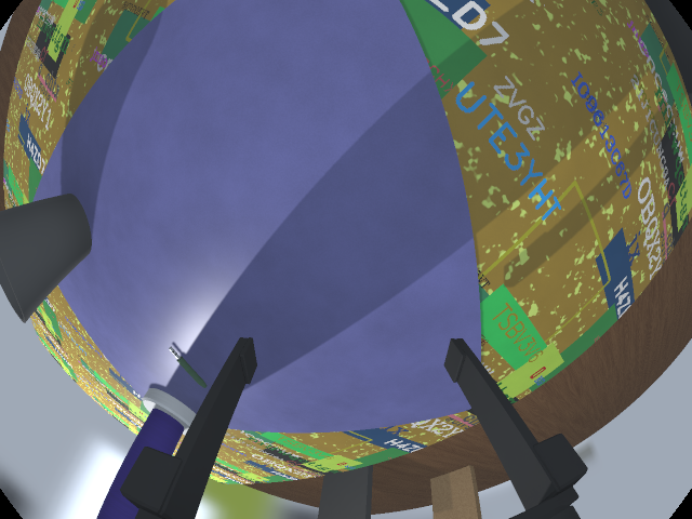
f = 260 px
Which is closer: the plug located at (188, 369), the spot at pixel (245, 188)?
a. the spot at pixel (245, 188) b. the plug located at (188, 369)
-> a
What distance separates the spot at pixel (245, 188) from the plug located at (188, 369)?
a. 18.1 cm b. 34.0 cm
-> a
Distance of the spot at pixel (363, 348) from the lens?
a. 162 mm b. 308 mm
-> a
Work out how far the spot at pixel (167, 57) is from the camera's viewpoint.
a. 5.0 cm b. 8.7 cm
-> b
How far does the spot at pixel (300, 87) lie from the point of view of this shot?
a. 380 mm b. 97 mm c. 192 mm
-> b
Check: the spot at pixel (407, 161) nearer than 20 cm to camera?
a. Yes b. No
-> a
